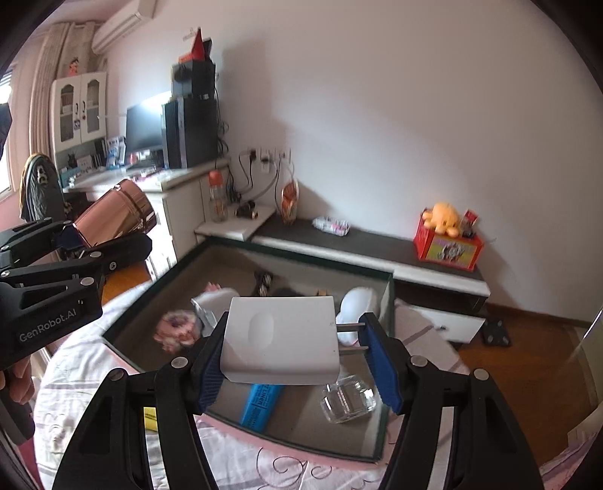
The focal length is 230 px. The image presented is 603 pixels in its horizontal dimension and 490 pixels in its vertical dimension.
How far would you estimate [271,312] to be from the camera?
4.03 inches

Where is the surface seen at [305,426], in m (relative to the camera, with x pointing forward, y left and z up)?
(0.171, -0.008, -0.153)

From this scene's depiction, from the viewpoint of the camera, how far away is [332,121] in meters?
1.00

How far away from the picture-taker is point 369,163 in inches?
41.67

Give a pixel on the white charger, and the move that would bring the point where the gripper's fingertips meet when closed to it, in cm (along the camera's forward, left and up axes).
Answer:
(280, 339), offset (-3.7, 0.8, 0.3)

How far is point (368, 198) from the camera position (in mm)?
1151

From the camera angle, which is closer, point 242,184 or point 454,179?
point 454,179

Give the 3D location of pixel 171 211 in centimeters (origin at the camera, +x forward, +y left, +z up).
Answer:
(90.9, 55.5, 20.8)

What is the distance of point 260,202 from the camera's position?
52.06 inches

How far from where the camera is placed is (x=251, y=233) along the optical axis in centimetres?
108.9

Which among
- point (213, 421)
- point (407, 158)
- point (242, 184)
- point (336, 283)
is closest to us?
point (213, 421)

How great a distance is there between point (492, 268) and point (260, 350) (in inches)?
62.75

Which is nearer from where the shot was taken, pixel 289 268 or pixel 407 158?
pixel 289 268

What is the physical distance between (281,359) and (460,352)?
1.37 m

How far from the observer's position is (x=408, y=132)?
917 millimetres

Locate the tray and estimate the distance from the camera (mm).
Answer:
(381, 426), 134 mm

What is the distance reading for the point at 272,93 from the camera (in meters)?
0.99

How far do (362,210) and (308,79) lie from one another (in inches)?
29.92

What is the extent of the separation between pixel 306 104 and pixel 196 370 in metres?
1.23
